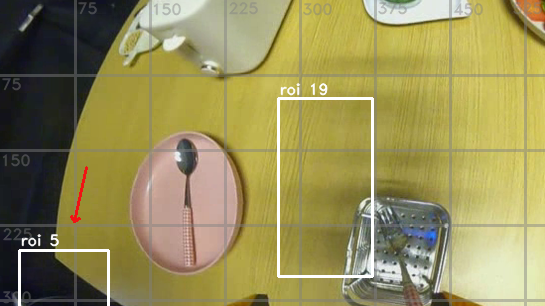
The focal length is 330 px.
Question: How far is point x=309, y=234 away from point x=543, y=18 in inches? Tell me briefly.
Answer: About 17.1 inches.

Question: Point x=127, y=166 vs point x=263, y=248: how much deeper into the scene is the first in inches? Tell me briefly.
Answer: Around 6.4 inches deeper.

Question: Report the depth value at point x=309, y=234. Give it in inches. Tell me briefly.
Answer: Maybe 14.0 inches.

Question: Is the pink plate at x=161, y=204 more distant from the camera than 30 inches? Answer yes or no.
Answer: No.

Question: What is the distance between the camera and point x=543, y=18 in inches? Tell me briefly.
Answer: Maybe 10.6 inches.

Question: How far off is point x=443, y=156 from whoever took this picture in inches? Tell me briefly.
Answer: Maybe 12.0 inches.

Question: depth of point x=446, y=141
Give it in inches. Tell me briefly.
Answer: 12.1 inches.

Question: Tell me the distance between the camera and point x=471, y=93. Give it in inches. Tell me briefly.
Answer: Point x=471, y=93 sits about 12.2 inches away.

